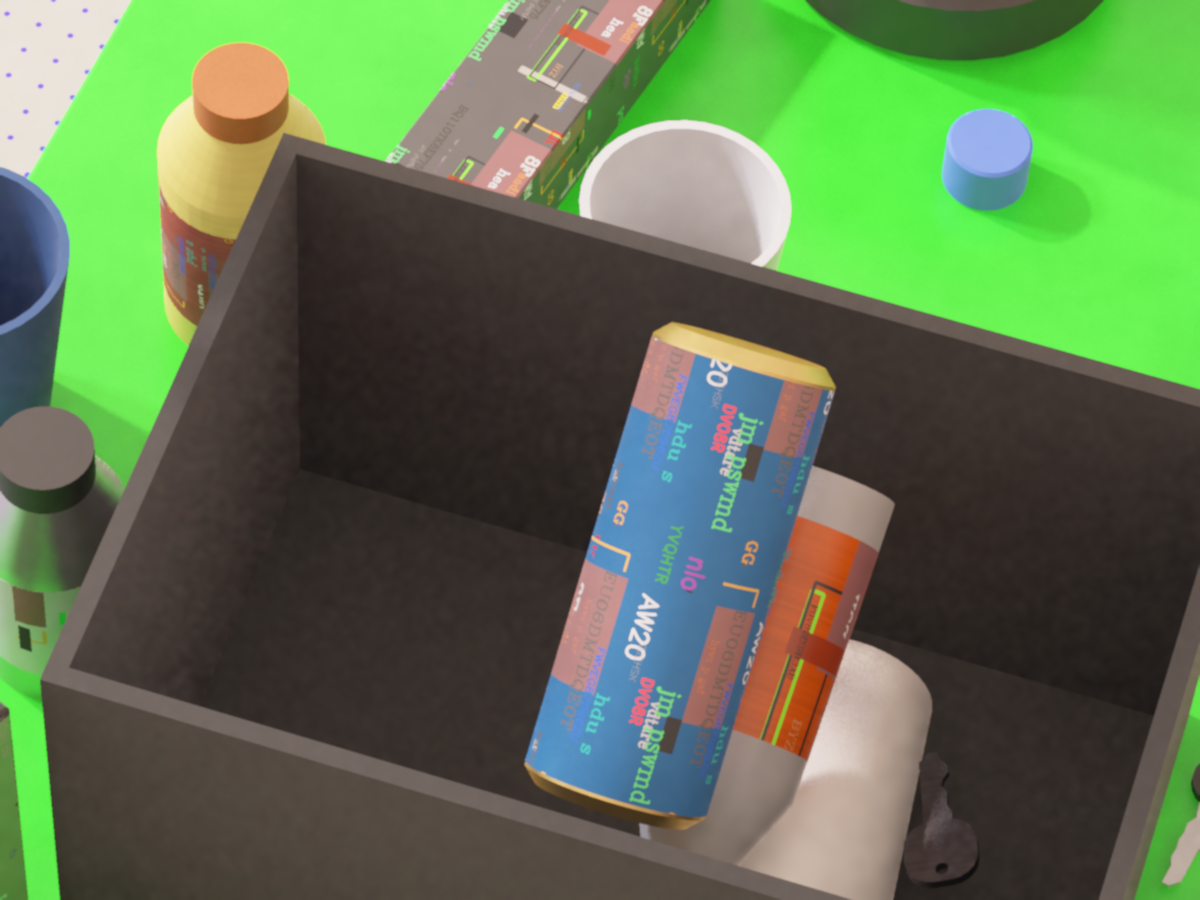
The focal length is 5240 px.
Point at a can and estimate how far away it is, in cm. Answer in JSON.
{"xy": [679, 577], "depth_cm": 143.5}
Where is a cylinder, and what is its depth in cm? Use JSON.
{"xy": [987, 159], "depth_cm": 173.9}
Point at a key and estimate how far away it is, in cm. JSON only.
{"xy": [939, 834], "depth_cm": 155.9}
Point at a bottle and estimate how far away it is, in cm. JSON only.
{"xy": [46, 533], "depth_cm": 156.3}
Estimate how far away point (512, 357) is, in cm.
159.2
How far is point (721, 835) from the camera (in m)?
1.489
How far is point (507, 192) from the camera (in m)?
1.701
